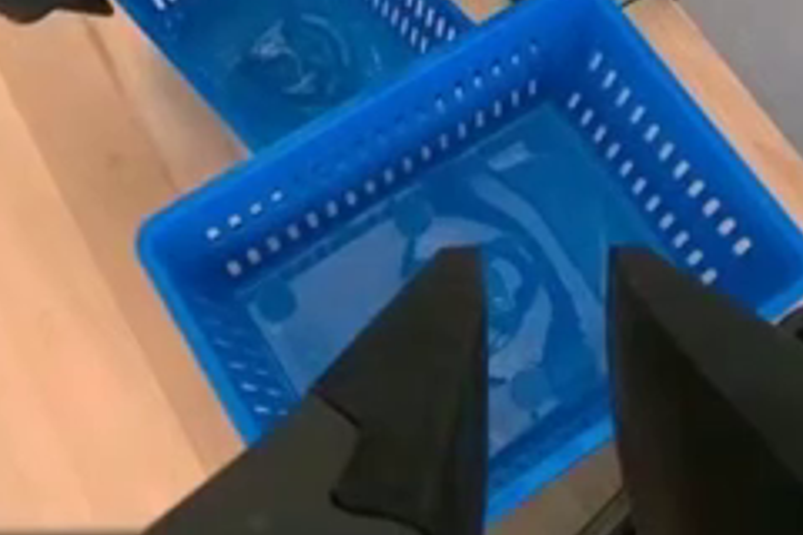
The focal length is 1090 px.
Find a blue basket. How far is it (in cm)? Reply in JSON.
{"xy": [543, 155], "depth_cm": 35.1}
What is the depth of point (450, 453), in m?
0.07
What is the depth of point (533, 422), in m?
0.32
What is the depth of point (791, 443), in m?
0.07
